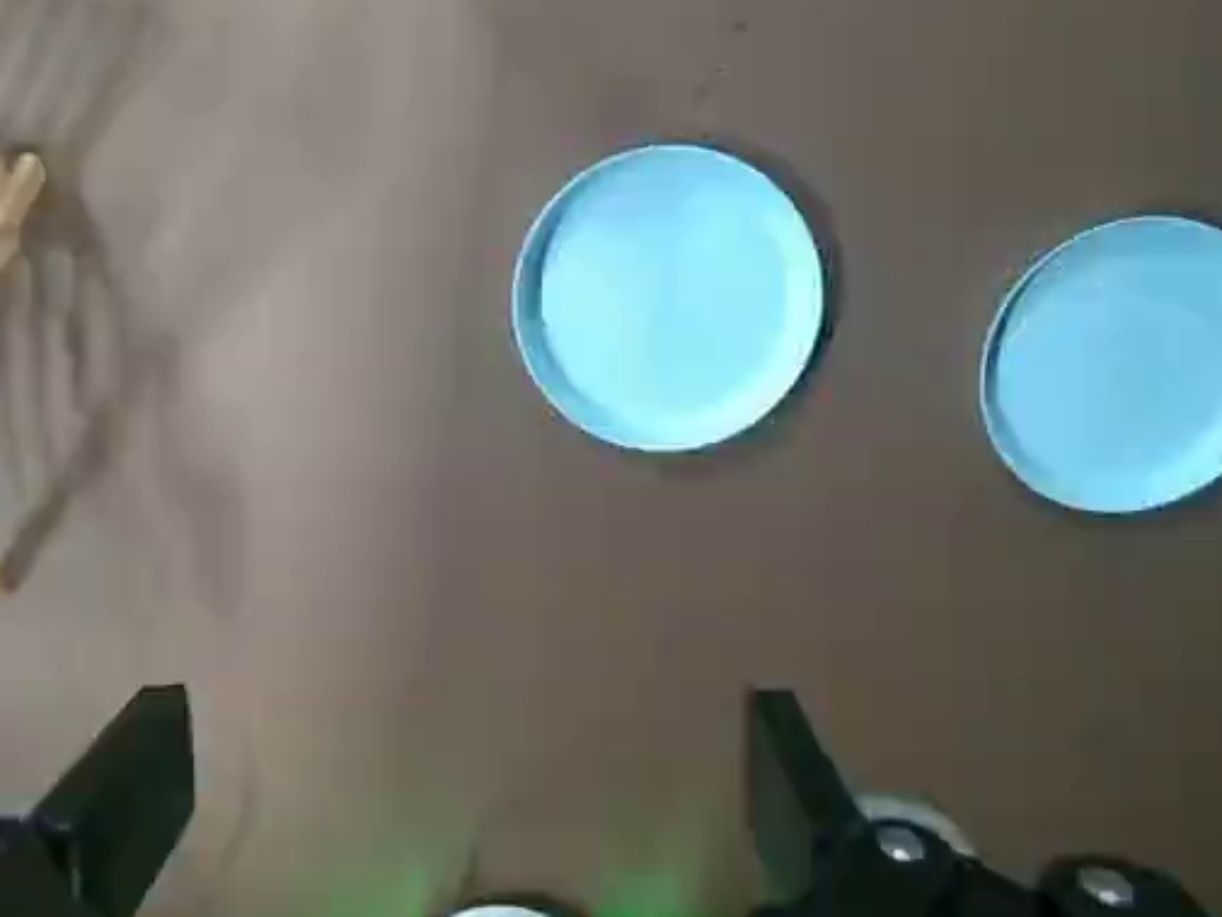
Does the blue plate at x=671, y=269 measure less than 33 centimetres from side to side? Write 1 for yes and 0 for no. 1
